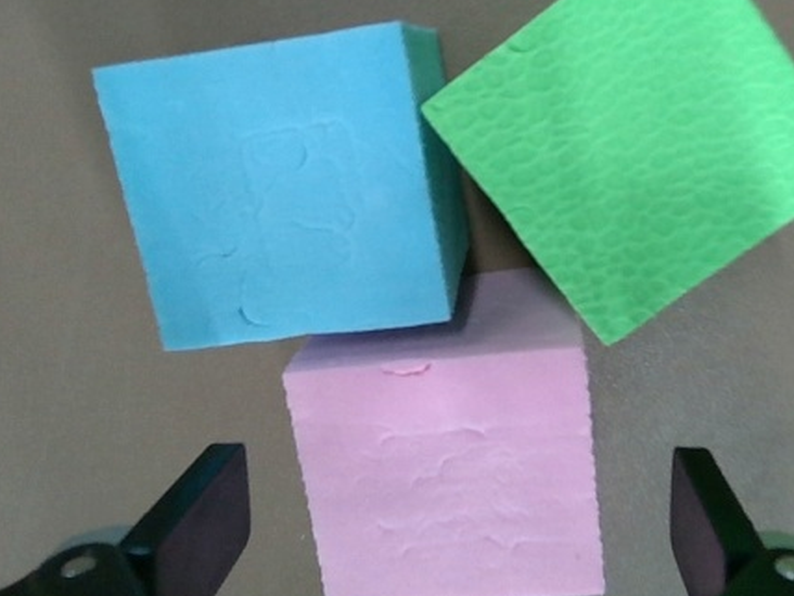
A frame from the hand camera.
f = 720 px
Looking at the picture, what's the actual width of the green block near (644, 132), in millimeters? 59
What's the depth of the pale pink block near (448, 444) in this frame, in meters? 0.152
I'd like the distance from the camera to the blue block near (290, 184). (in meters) 0.141
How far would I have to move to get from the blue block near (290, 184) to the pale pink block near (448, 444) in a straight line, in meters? 0.063
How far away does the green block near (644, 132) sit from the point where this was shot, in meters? 0.133
